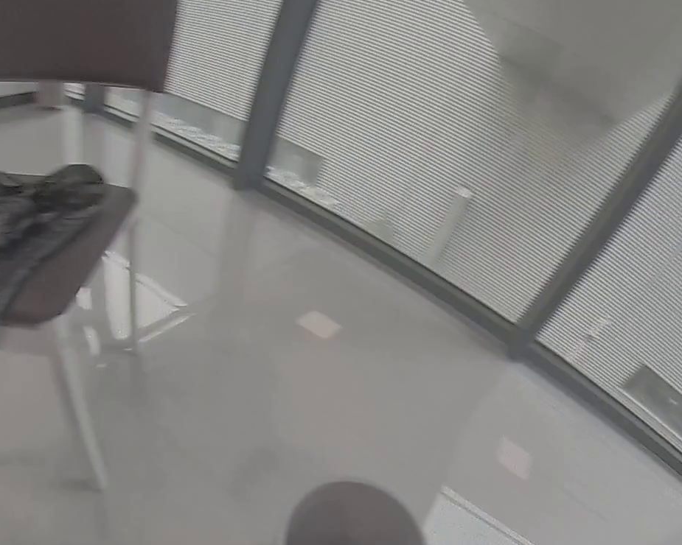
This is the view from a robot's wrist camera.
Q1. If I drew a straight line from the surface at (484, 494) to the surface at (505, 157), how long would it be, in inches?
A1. 45.9 inches

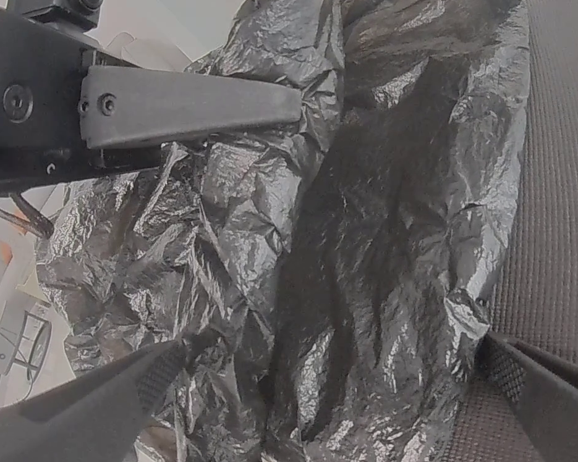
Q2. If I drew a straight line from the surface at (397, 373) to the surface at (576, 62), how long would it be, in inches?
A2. 6.1 inches

